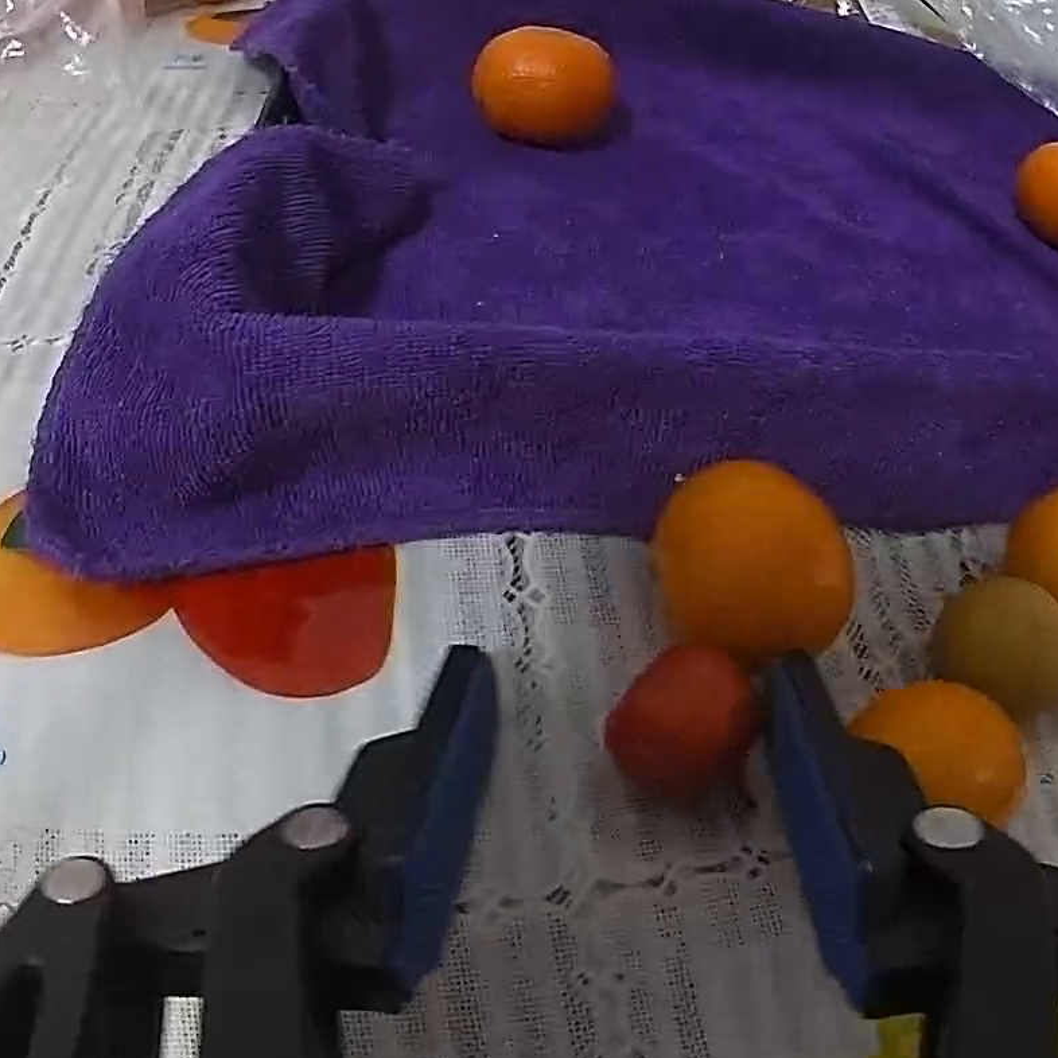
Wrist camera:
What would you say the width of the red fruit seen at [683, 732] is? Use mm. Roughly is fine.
I'd say 23 mm.
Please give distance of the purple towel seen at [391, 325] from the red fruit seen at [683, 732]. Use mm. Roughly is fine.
74 mm or so.
